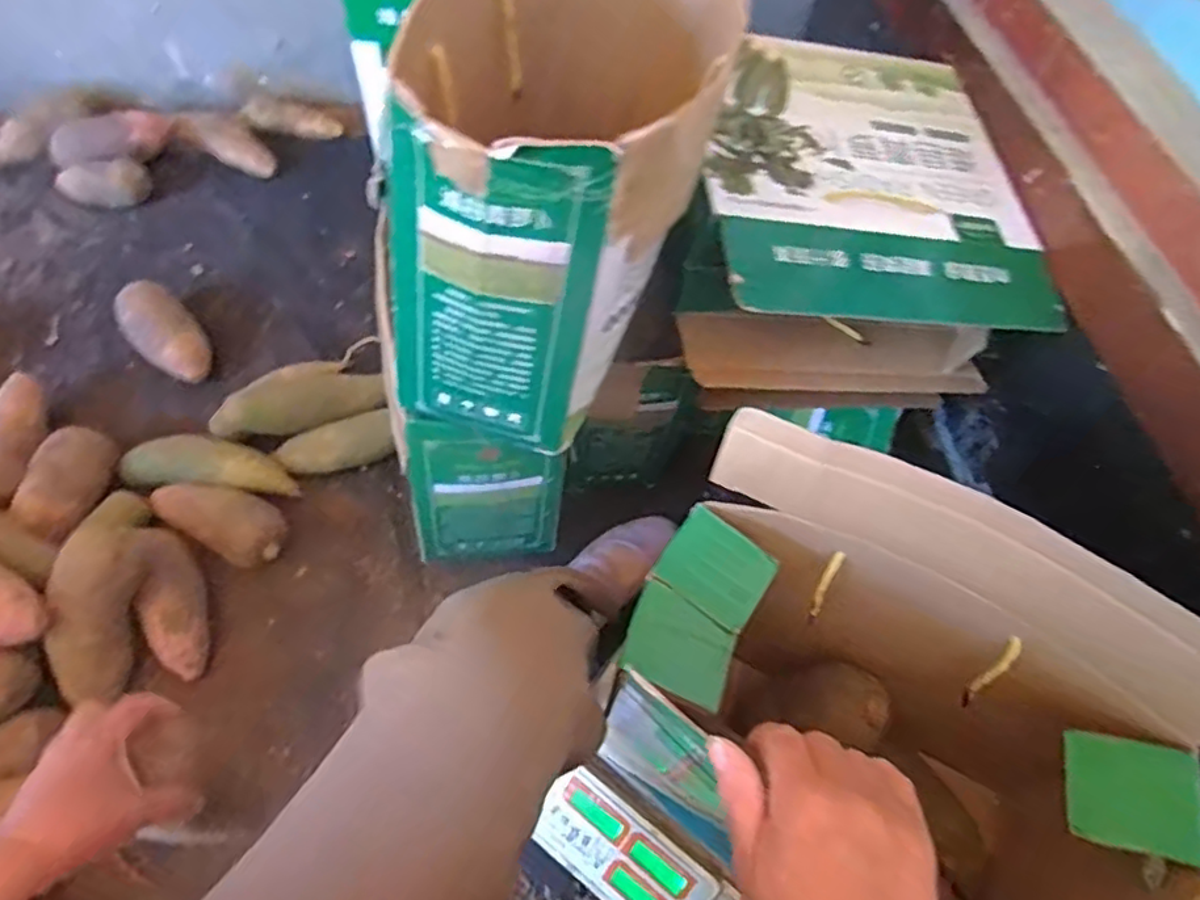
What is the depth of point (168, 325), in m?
0.939
